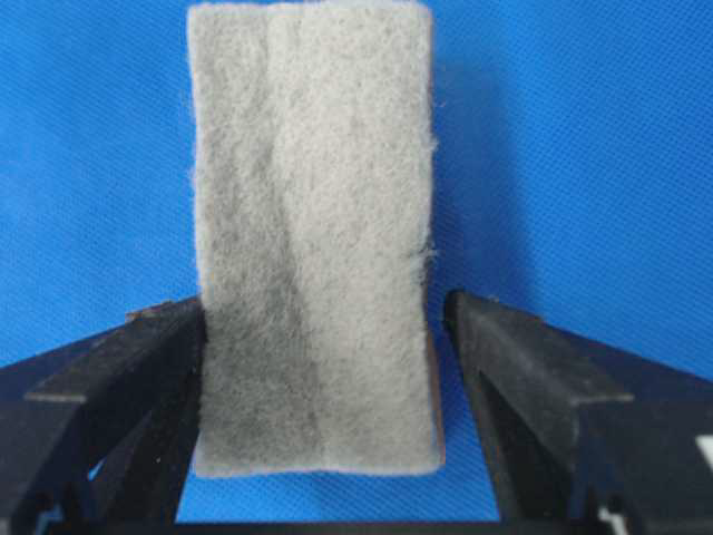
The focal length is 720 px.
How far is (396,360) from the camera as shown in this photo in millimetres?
163

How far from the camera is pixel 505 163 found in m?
0.188

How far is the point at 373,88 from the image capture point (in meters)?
0.158

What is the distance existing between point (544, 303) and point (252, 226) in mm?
77

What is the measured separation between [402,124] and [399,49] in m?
0.016

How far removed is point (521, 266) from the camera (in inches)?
7.29

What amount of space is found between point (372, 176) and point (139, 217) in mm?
69

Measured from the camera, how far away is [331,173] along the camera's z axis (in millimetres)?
160

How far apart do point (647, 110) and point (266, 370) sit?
118mm

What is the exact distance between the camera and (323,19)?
159 millimetres

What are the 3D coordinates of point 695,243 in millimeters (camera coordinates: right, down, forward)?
(88, -9, 184)

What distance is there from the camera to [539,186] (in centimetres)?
18.7

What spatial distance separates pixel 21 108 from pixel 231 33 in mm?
74

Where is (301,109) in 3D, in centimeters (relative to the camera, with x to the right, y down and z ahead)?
(-1.1, -3.7, 16.0)

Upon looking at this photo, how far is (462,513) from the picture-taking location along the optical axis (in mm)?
182

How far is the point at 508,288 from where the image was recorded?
0.185m

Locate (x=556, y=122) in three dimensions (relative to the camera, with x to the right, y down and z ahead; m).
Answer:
(0.053, -0.041, 0.188)

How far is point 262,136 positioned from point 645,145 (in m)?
0.099
